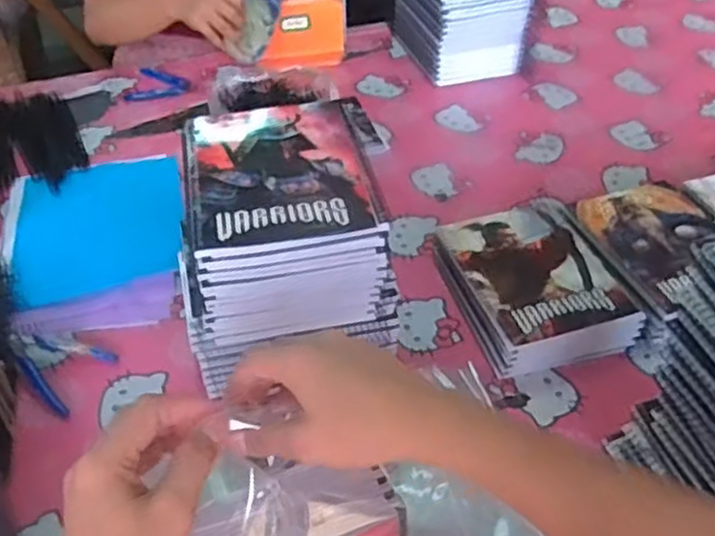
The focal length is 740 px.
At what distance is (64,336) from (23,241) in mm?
193

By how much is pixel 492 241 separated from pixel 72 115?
73.5 cm

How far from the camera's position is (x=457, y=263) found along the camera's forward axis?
85.5 centimetres

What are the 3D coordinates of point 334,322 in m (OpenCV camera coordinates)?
(-0.022, 0.051, 0.688)

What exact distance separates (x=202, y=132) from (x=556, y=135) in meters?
0.628

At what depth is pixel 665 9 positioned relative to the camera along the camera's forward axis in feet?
4.967

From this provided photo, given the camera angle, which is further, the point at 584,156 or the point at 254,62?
the point at 254,62

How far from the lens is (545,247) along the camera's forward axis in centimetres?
86.0

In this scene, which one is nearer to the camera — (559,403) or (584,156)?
(559,403)

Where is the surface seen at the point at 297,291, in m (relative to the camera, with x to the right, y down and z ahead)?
(-0.053, 0.021, 0.657)

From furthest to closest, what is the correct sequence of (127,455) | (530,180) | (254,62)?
(254,62) > (530,180) > (127,455)

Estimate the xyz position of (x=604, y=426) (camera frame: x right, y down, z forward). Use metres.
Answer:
(0.248, 0.159, 0.747)

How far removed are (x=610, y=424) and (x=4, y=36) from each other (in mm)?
2352

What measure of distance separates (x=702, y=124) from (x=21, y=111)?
1.075 m

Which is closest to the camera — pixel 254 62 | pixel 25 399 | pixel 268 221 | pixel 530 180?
pixel 268 221

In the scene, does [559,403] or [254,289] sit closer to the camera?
[254,289]

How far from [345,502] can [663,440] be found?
0.292m

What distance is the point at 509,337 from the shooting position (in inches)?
29.93

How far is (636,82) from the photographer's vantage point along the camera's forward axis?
1.256 m

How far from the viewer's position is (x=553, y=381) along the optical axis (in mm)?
786

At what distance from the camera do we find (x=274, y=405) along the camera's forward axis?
477mm

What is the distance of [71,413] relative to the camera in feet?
2.500

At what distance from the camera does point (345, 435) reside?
399 millimetres
